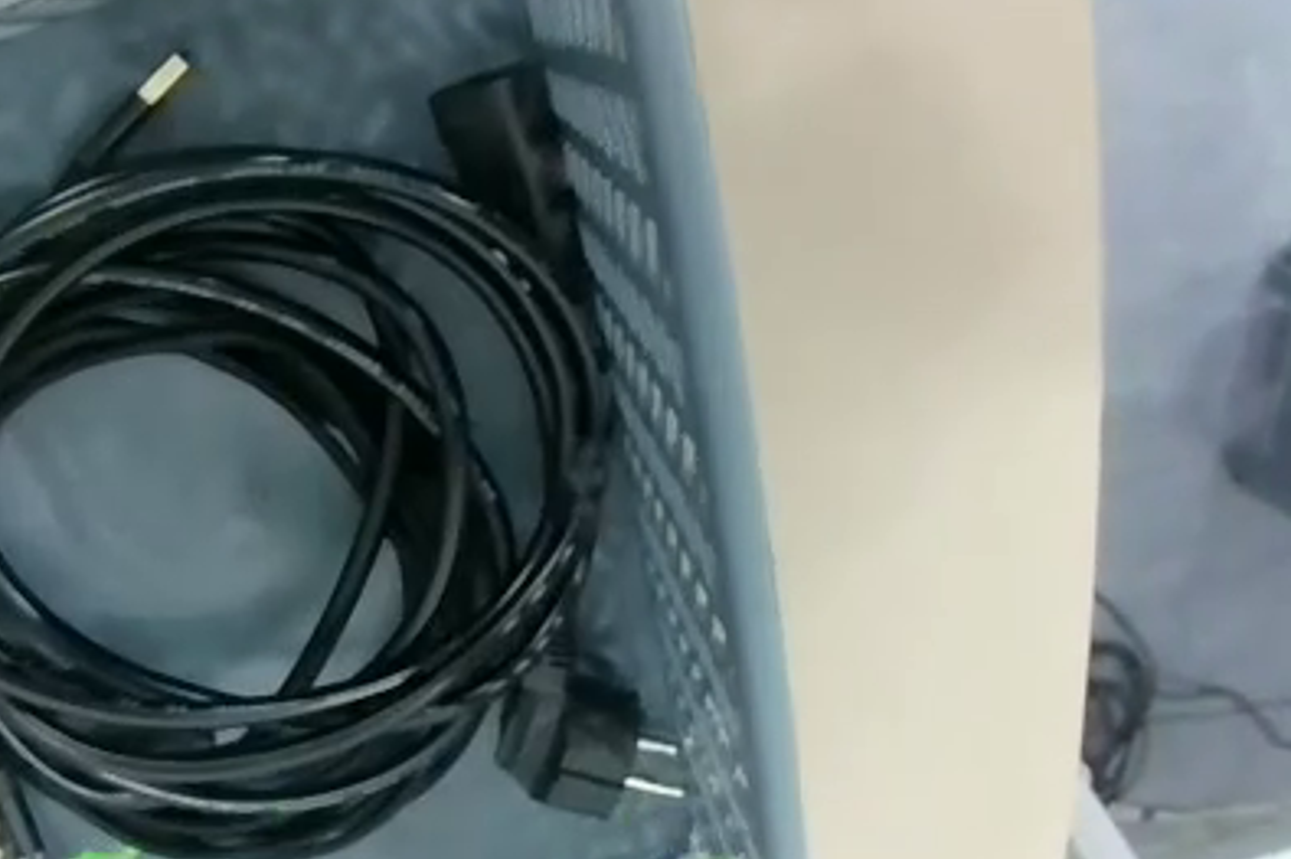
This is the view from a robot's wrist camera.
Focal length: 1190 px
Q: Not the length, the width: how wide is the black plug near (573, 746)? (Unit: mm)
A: 37 mm.
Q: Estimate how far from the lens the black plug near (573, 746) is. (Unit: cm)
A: 30.8 cm.
